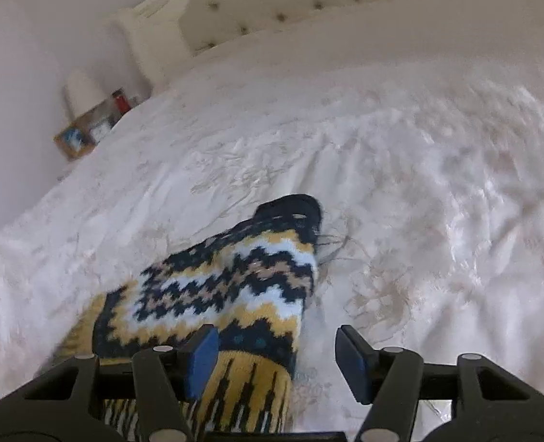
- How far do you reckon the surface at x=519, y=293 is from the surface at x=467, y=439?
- 200 millimetres
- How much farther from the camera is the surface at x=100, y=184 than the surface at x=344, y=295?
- 450 millimetres
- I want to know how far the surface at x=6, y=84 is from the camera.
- 1187 millimetres
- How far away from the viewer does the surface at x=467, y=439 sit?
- 47 millimetres
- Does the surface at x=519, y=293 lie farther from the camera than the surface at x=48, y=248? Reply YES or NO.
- NO
